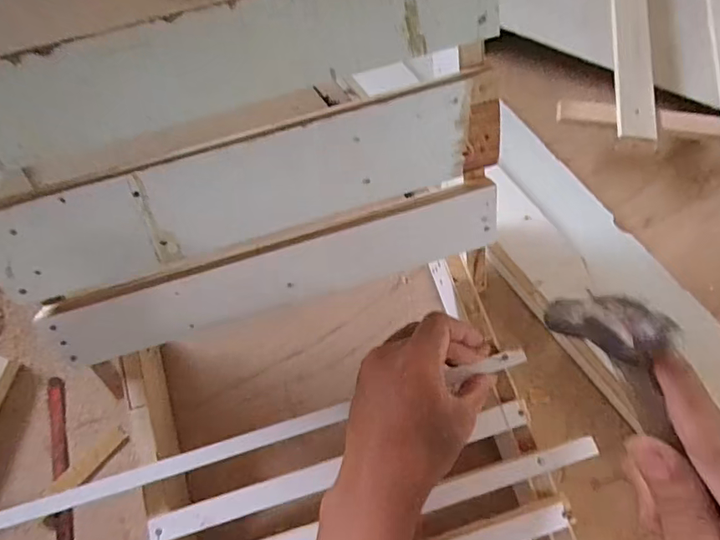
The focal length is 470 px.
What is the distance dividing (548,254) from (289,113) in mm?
374

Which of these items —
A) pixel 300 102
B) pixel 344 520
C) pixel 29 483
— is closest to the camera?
pixel 344 520

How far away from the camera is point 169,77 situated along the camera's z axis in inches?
20.12

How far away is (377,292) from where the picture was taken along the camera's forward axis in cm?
45.8

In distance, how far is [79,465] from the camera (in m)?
0.400

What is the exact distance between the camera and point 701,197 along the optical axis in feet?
1.598

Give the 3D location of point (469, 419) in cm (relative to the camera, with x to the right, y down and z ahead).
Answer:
(7.2, 9.9, 31.8)

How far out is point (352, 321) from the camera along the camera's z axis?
1.475 ft

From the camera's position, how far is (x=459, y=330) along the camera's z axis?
0.340 metres

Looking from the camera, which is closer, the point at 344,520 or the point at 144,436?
the point at 344,520

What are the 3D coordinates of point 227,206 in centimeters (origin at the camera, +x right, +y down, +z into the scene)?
(-8.8, -4.1, 30.7)

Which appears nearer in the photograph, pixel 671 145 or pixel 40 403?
pixel 40 403

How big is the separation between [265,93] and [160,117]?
0.148m

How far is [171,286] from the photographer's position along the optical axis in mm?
392

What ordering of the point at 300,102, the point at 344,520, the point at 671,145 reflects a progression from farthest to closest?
the point at 300,102 → the point at 671,145 → the point at 344,520

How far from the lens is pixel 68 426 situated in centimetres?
40.8

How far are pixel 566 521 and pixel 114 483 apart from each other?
319 millimetres

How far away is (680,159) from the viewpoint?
1.609 ft

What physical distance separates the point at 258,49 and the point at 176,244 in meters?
0.383

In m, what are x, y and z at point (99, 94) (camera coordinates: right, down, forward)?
(-0.249, -0.168, 0.443)

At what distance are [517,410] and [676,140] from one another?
337mm

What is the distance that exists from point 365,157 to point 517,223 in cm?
19.4

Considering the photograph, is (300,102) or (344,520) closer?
(344,520)
